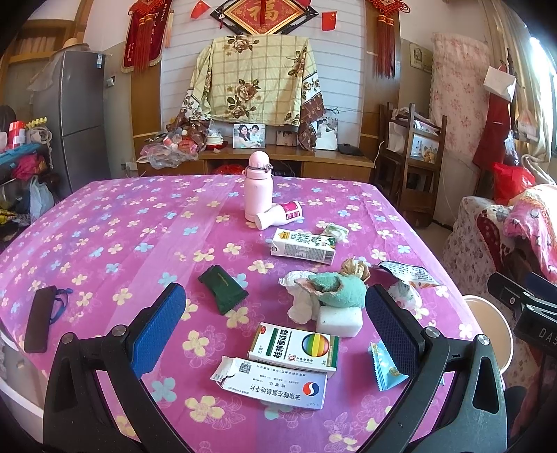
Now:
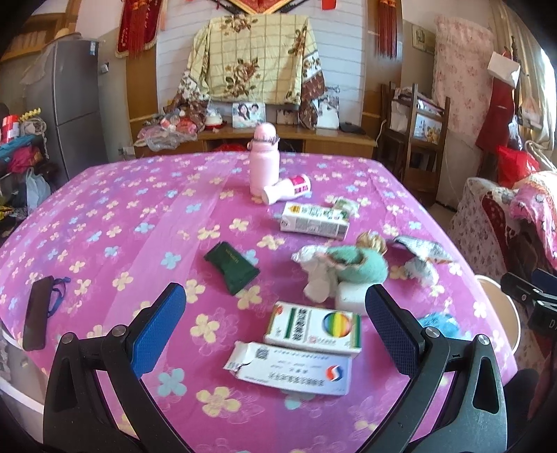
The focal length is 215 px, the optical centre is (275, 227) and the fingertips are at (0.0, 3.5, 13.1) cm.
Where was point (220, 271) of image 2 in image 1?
[212, 293]
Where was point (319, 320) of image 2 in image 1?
[298, 340]
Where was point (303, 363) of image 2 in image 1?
[282, 378]
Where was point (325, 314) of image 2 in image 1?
[305, 335]
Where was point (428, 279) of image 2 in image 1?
[410, 303]
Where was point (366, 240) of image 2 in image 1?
[350, 267]
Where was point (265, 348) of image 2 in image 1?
[248, 363]
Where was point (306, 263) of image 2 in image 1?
[291, 288]
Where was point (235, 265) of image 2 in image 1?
[225, 287]
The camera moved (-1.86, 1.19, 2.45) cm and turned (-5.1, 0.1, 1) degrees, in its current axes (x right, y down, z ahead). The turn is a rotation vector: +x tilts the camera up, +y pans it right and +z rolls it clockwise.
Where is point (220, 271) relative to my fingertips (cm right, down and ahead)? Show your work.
Same point in image 1: (212, 293)
Lens distortion: small
Without the rotation = (212, 293) rotated by (5.1, -0.1, -1) degrees = (214, 274)
Disparity in x = 214 - 220 = -6 px, too small to triangulate
Depth ~ 28.7 cm
Right of the camera ~ -7.7 cm
Down from the camera ~ 6.1 cm
From the fingertips = (right, down, depth) - fingertips = (-7.7, 6.1, 28.7) - (0.0, 3.5, 13.1) = (-7.7, 2.6, 15.6) cm
Between the fingers? no
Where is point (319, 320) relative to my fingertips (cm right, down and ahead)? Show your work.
Same point in image 1: (298, 340)
Lens distortion: large, but it has little effect on this depth
Without the rotation = (298, 340) rotated by (5.1, -0.1, -1) degrees = (298, 316)
Disparity in x = 298 - 319 = -21 px
Pixels from centre = 298 - 275 = 23 px
Depth = (focal length * move right - pixels from centre * move ahead) / disparity = (215 * (-1.86) - 23 * 2.45) / (-21) = (-399.9 - 56.35) / (-21) = -456.25 / (-21) = 21.7 cm
Right of the camera ~ 4.8 cm
Down from the camera ~ 10.1 cm
From the fingertips = (right, down, depth) - fingertips = (4.8, 10.1, 21.7) - (0.0, 3.5, 13.1) = (4.8, 6.6, 8.6) cm
Between the fingers? no
